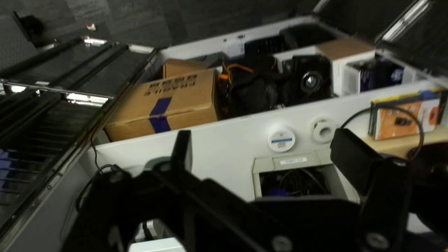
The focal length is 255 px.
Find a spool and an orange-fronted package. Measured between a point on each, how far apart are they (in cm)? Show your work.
Spool: at (318, 129), depth ≈ 61.9 cm
Orange-fronted package: at (403, 120), depth ≈ 58.2 cm
Difference across the image ≈ 18.1 cm
Depth difference = 61.9 - 58.2 = 3.7 cm
Total distance = √(difference across the image² + depth difference²) = √(18.1² + 3.7²) = 18.5 cm
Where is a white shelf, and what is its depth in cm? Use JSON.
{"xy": [224, 152], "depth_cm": 66.1}
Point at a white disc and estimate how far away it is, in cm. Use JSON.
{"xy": [281, 139], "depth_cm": 62.9}
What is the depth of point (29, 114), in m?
0.687
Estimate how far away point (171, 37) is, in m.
1.561
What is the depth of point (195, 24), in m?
1.525
